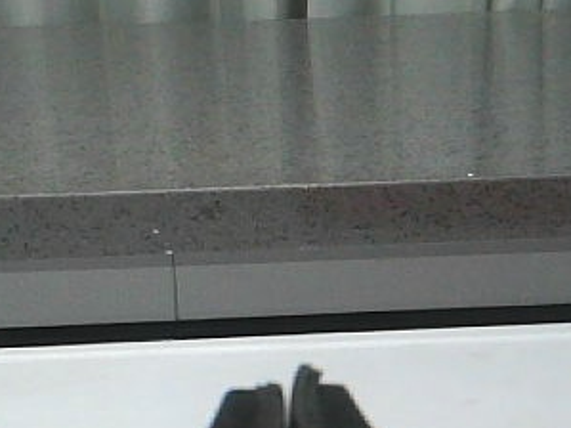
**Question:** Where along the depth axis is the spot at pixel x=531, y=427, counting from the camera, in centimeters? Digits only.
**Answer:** 47.4

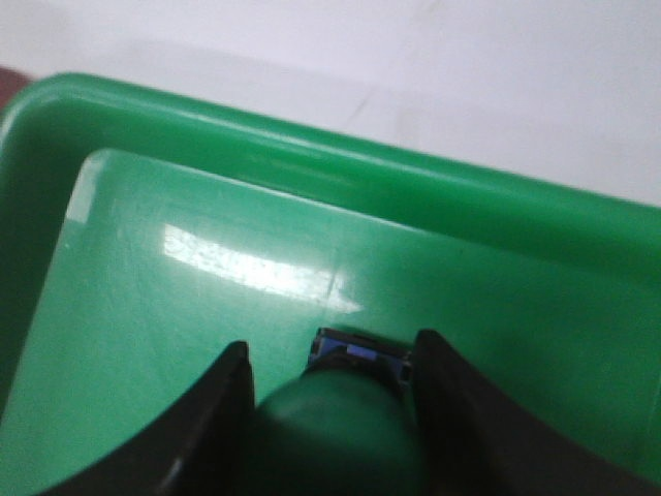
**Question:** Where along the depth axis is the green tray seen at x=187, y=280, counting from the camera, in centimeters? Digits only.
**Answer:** 18.7

